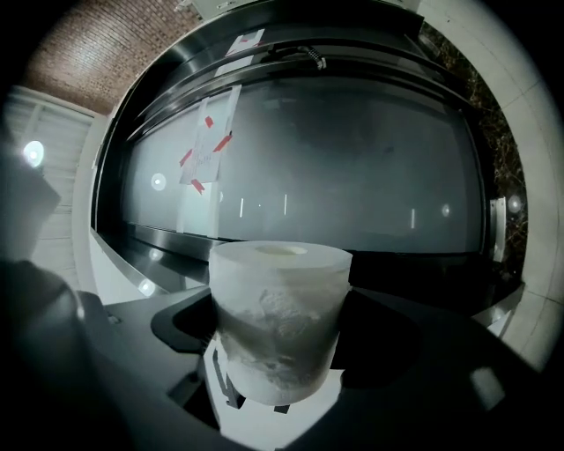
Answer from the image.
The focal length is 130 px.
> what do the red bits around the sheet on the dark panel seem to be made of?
they look like pieces of red tape.
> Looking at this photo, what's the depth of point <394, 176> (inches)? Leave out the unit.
12.7
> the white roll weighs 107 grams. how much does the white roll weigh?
107 grams
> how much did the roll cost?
can't tell from the photo
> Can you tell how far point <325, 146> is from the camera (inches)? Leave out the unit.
14.6
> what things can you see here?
a white roll, a dark glossy panel with a paper taped on it, a black gripper, some pale floor tiles and a patch of brick-like surface.
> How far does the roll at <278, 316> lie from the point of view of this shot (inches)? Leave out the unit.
2.2
